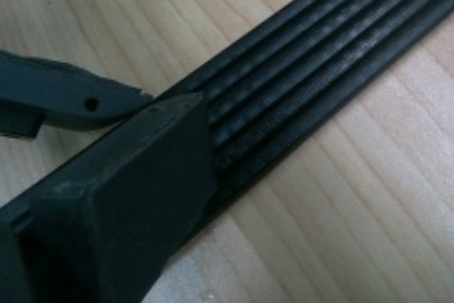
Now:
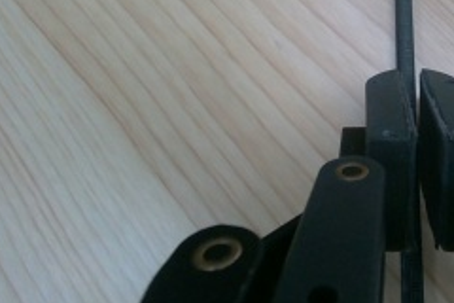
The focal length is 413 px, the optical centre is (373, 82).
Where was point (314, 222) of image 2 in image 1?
on the gripper
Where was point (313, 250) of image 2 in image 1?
on the gripper
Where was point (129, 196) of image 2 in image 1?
out of view
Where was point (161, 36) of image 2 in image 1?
out of view
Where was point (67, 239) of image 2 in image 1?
out of view
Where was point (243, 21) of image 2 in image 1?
out of view
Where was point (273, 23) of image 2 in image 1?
out of view
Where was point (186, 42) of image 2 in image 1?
out of view
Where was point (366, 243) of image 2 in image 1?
on the gripper
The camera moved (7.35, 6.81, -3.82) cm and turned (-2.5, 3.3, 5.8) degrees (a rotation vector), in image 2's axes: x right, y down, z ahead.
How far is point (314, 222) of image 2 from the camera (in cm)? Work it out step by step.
In image 1: it moves with the camera, so can't triangulate
Depth ≈ 5.7 cm
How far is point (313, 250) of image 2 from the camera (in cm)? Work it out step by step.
In image 1: it moves with the camera, so can't triangulate
Depth ≈ 5.2 cm
